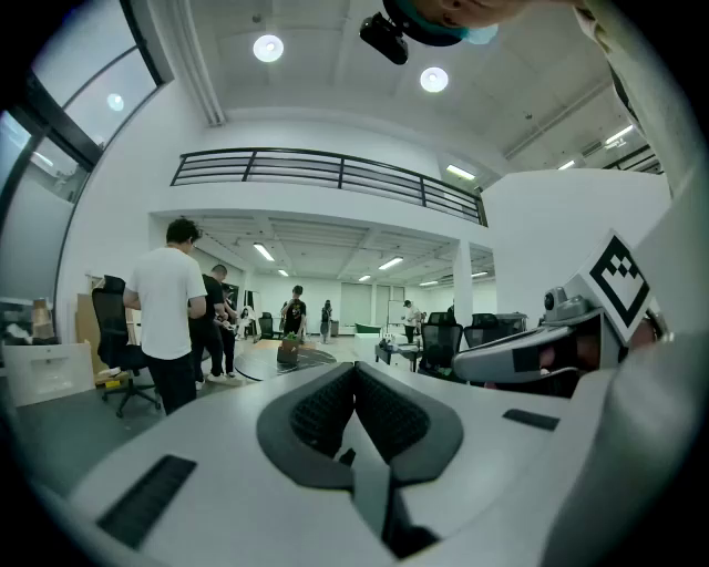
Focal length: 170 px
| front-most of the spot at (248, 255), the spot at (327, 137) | spot at (327, 137) |
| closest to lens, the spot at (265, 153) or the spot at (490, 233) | spot at (265, 153) |
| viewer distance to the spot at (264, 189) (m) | 2.12 |
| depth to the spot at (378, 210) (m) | 2.47 |
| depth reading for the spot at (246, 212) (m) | 2.12 |
